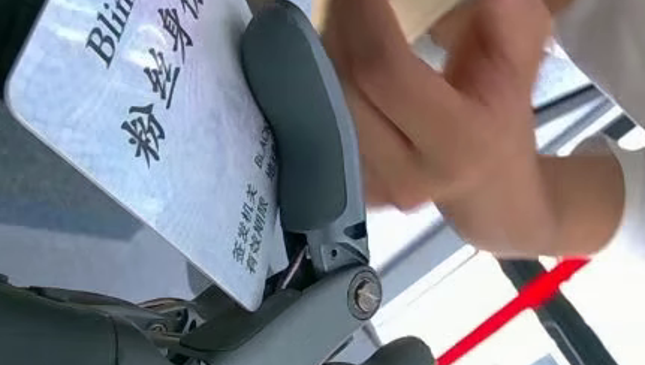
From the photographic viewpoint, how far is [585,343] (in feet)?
9.320

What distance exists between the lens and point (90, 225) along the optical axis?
1755 millimetres

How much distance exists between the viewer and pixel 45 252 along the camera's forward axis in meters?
1.747

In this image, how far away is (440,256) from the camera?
3314 millimetres

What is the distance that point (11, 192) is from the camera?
1520 millimetres

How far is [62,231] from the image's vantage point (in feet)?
5.626

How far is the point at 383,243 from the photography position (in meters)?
3.057

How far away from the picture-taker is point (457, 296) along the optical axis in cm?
337.2

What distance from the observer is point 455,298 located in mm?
3378
